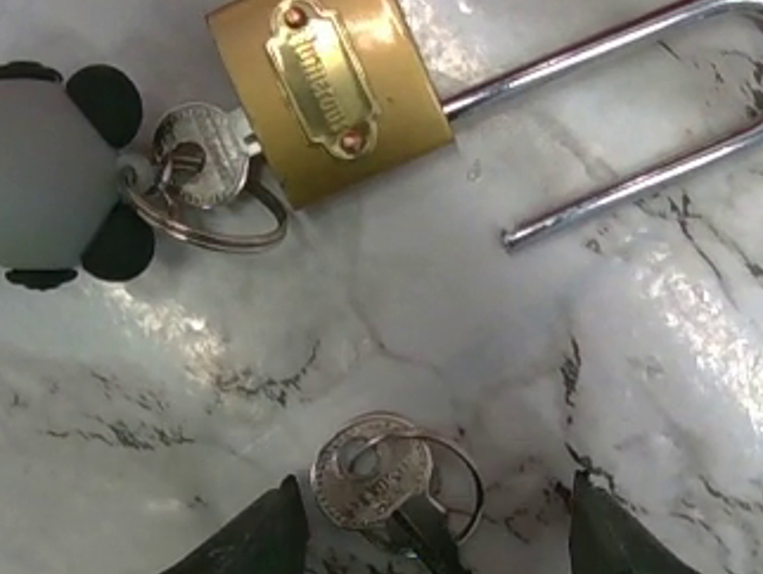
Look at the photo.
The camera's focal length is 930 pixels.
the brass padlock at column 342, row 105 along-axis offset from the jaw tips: 3.3 cm
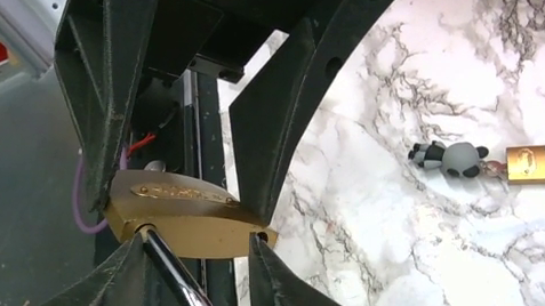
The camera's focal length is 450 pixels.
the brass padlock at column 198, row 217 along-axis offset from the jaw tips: 1.5 cm
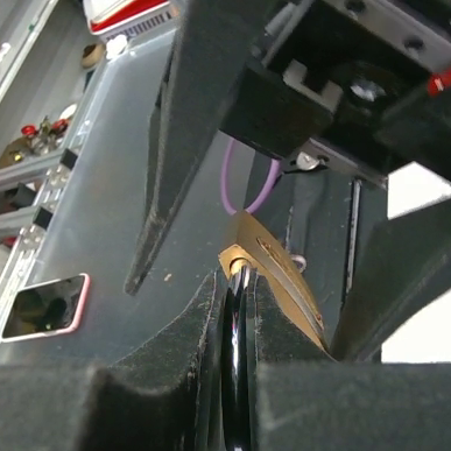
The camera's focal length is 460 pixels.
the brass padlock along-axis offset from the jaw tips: 2.6 cm
